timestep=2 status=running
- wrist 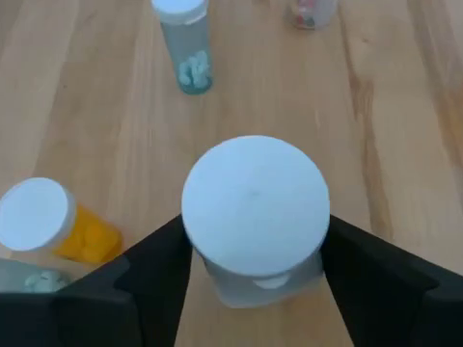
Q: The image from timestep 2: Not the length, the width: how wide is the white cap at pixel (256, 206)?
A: about 3.8 centimetres
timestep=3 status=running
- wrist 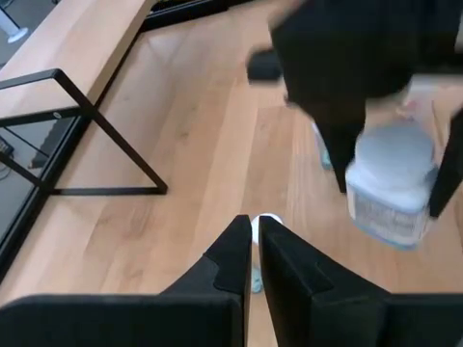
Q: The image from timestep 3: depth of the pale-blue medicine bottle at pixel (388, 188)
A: about 17.0 centimetres
